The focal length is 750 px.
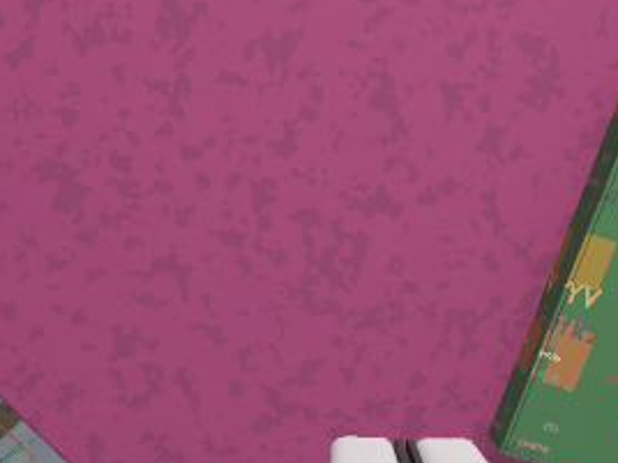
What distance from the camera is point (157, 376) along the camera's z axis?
0.704ft

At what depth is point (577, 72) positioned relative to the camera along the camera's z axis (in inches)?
8.19

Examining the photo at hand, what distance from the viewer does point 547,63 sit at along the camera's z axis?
20.7 centimetres

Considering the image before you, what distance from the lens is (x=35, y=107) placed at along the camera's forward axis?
20.3 cm

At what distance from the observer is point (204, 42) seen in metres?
0.20

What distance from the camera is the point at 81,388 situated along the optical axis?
21.4cm

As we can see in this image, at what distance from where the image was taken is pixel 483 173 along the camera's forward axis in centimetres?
21.1
